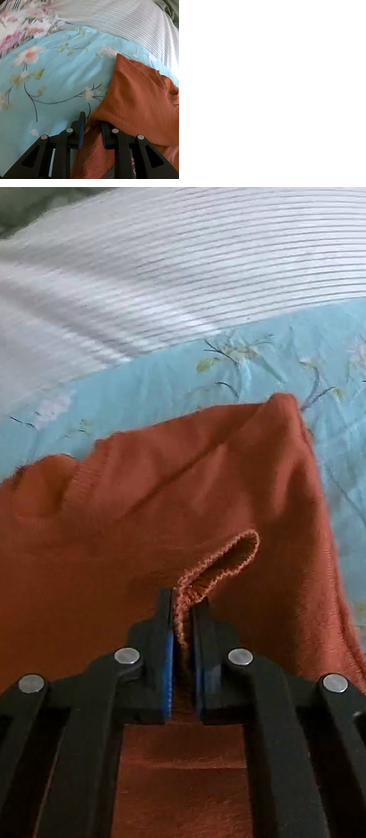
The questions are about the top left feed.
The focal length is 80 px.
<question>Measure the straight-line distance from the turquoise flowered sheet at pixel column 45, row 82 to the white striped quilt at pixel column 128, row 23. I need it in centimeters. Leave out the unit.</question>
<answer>38.2</answer>
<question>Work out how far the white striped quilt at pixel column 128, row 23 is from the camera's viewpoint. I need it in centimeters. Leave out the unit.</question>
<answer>25.4</answer>
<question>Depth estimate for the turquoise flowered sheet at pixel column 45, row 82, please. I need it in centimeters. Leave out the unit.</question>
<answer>13.9</answer>
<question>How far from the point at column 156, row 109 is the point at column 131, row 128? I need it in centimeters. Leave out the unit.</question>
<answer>9.3</answer>
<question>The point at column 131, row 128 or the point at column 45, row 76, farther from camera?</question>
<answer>point at column 45, row 76</answer>
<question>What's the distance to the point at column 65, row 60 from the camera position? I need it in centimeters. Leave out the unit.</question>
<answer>17.9</answer>
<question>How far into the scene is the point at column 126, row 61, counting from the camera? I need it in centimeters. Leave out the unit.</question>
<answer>19.3</answer>
